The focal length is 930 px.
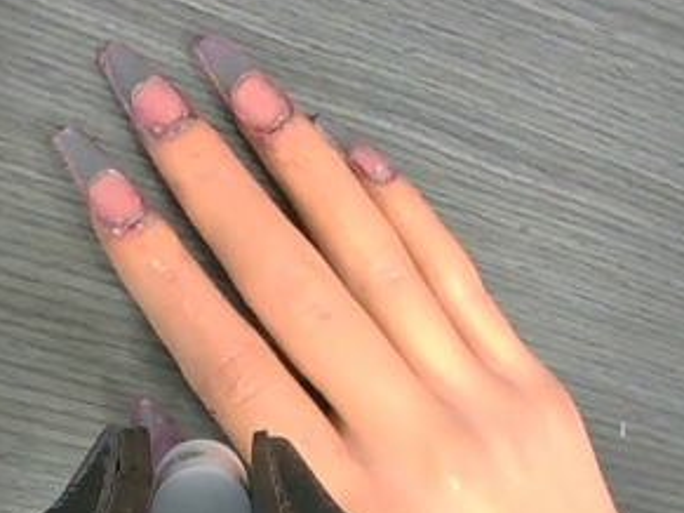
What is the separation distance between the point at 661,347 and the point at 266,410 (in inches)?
4.60

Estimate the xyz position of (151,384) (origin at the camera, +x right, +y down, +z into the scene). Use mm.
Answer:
(-41, 27, 194)

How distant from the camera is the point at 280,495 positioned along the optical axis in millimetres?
108

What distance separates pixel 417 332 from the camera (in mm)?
194

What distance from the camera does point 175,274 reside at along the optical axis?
0.575ft

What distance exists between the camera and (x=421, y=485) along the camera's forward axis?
0.186 metres

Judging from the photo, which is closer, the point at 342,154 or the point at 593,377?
the point at 342,154

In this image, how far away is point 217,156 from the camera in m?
0.182

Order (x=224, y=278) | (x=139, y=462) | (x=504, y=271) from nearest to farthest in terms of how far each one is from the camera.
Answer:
(x=139, y=462)
(x=224, y=278)
(x=504, y=271)

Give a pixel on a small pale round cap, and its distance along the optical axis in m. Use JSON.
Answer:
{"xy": [200, 504], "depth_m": 0.136}

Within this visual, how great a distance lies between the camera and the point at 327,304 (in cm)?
18.4

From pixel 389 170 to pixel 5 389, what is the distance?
93mm

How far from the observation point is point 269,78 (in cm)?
19.2

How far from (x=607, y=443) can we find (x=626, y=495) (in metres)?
0.016

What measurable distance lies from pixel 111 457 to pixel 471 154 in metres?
0.125

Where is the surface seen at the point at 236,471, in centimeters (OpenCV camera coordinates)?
(-1.7, 3.4, 14.2)

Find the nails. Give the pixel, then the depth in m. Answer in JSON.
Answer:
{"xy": [146, 90], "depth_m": 0.181}

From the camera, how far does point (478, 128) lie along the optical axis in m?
0.221

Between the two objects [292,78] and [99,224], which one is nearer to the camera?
[99,224]
